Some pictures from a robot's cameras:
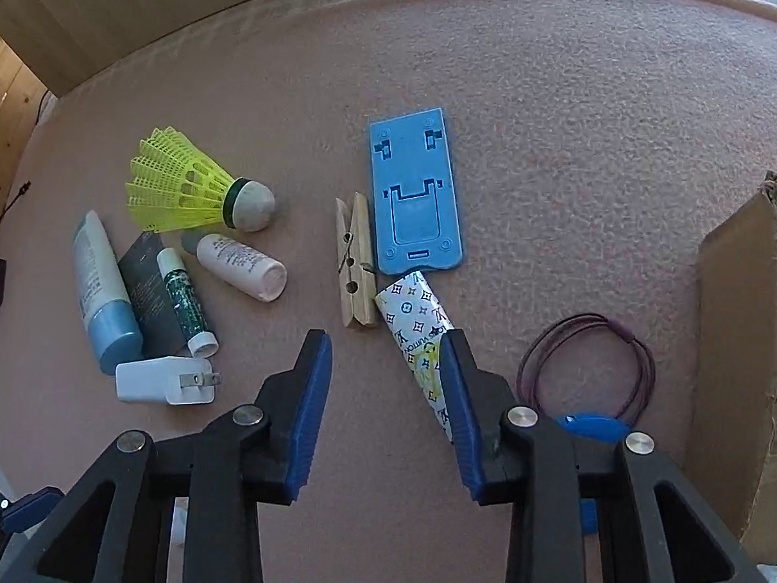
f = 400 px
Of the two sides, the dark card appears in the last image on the left.
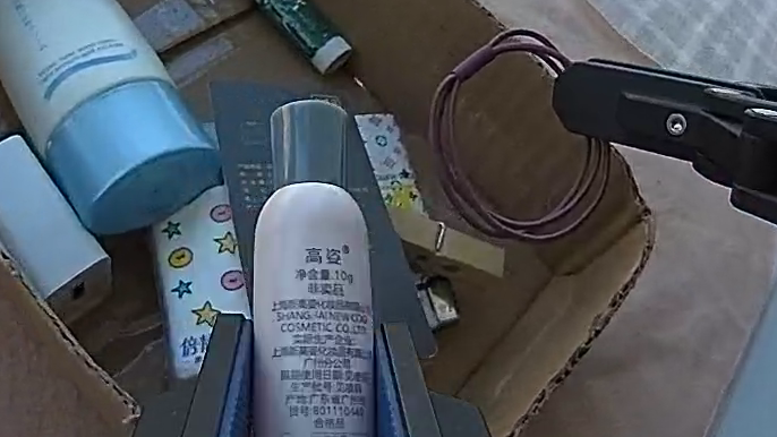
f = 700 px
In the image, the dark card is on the left.
